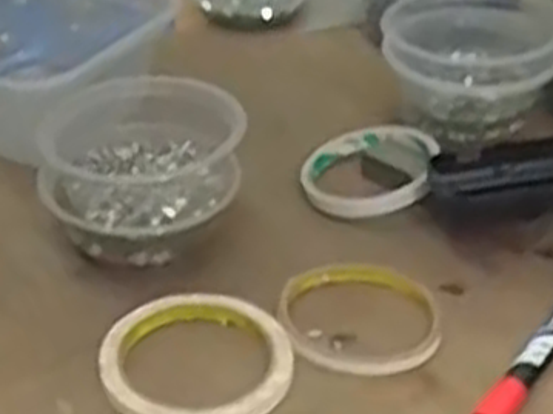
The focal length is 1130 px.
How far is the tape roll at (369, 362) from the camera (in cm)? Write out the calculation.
Edge pixels: (277, 319), (441, 319)
True span ≈ 8.9 cm
Span in the image = 441 - 277 = 164 px
Depth = focal length × true span / span in the image = 1130 × 8.9 / 164 = 61.3 cm
